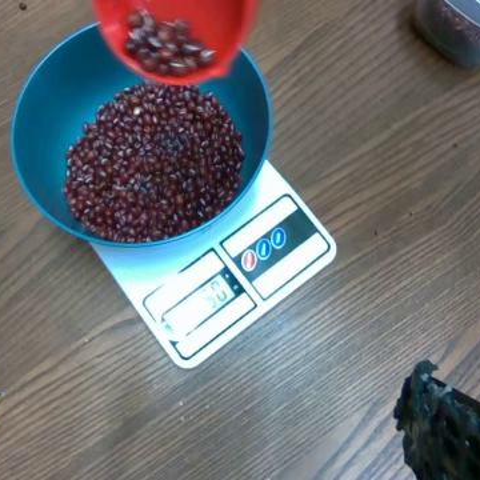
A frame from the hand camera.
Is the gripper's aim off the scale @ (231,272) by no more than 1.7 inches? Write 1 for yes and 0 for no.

0

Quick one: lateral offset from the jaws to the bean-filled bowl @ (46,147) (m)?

left 0.11

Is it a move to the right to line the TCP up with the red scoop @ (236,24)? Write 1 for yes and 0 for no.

1

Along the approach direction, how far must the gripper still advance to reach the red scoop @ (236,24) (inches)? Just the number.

4

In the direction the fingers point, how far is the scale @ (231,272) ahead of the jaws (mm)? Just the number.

215

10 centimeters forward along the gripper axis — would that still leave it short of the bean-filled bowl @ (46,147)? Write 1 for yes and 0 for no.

1

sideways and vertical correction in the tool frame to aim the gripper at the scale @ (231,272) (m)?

right 0.02, then down 0.09

